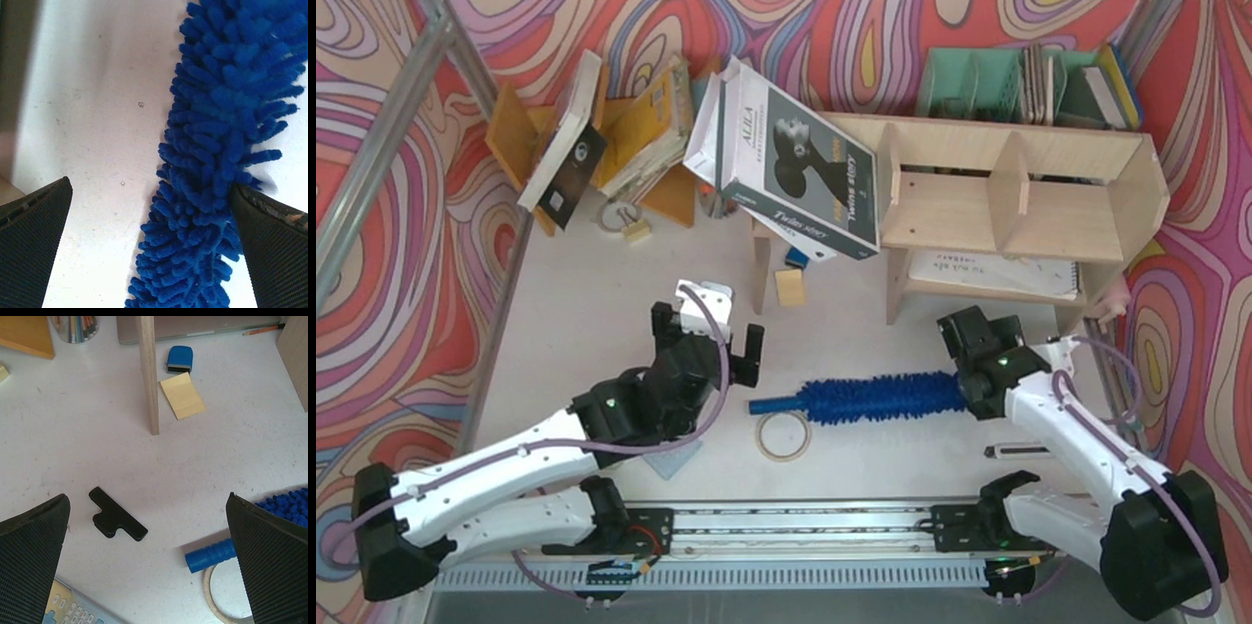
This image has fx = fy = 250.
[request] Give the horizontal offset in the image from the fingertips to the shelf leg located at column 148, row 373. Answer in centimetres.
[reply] right 0.1
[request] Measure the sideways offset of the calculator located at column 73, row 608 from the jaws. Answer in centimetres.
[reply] left 9.3
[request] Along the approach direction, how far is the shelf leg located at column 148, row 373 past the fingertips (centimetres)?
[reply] 17.1
